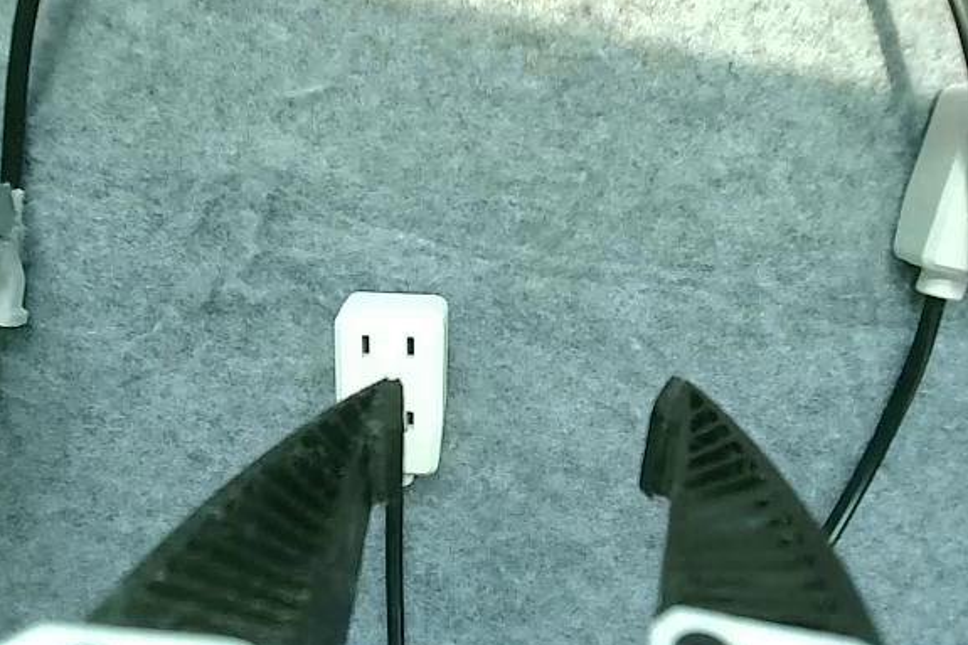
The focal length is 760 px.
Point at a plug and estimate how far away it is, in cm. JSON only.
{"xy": [938, 218], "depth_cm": 20.2}
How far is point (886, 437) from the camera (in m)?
0.23
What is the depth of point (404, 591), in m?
0.24
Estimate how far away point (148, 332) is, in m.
0.23
